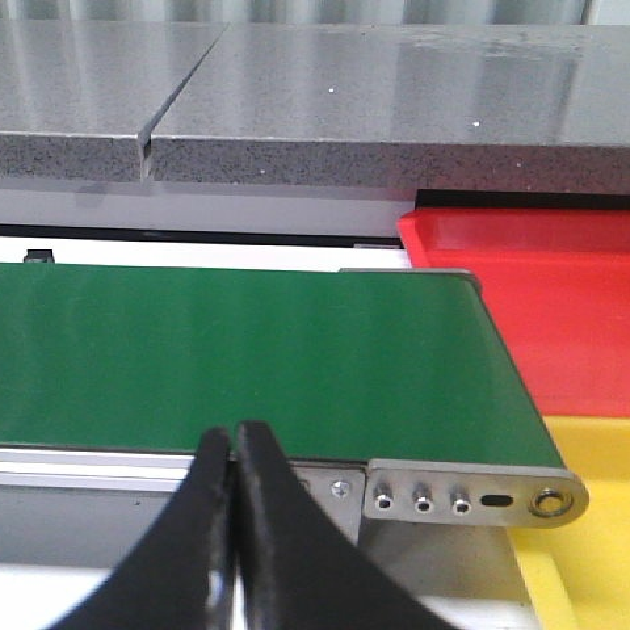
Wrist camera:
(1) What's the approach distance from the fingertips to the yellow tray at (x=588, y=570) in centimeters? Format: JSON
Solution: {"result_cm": 12.7}
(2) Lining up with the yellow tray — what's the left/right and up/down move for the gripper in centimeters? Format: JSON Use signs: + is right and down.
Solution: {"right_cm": 15.2, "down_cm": 13.8}
